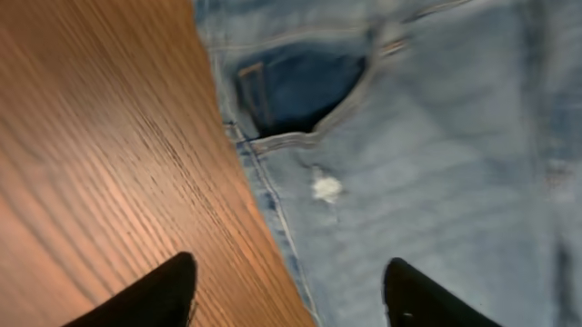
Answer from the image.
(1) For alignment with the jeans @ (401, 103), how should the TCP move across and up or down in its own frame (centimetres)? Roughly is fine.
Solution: right by 7cm; up by 2cm
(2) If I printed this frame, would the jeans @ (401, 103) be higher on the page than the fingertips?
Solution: yes
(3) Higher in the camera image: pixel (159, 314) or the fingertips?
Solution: the fingertips
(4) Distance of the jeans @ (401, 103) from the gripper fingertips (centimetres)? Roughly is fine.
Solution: approx. 15cm
